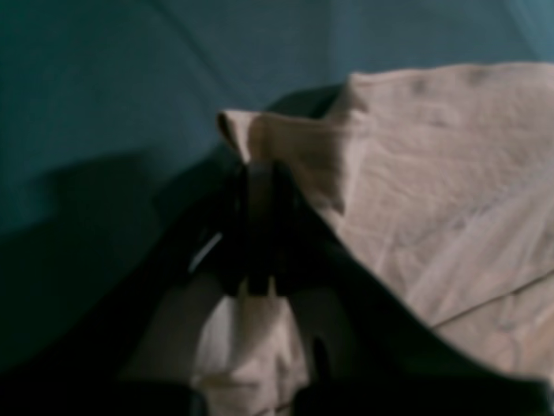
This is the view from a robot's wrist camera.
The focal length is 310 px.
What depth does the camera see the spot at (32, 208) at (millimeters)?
109 mm

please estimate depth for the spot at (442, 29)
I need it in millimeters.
182 mm

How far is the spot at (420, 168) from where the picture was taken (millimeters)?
185 mm

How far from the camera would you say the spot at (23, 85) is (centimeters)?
10.3 cm

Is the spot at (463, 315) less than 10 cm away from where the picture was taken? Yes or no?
No

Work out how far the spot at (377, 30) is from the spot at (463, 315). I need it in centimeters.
18.6 cm

